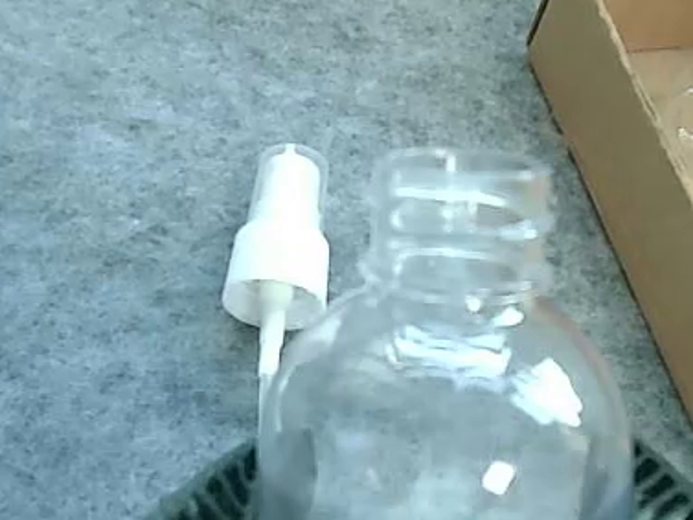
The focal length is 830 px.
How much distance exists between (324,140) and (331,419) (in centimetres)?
12.6

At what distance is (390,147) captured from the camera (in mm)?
227

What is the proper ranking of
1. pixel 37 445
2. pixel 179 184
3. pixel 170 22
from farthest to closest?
pixel 170 22 > pixel 179 184 > pixel 37 445

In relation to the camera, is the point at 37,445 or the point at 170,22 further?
the point at 170,22

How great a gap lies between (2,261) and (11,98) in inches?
1.96

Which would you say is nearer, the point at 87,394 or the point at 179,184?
the point at 87,394

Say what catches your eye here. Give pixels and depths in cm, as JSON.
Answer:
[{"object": "uncapped bottle", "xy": [442, 456], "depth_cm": 10.6}]

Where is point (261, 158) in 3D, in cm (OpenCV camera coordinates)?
(-2.0, -2.5, 20.4)

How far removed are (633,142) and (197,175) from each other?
109 mm

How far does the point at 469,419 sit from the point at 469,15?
0.18 metres

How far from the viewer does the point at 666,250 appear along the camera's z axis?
19.1 centimetres

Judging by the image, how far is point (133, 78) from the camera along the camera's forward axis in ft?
0.75

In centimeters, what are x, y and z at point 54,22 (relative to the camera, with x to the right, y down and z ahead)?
(-8.0, -6.5, 23.6)

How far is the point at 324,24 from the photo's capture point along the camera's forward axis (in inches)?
9.83

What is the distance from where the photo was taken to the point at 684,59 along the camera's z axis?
259 millimetres

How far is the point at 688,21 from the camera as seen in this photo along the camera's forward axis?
0.822ft

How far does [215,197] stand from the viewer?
21.1 centimetres

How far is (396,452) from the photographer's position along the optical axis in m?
0.11
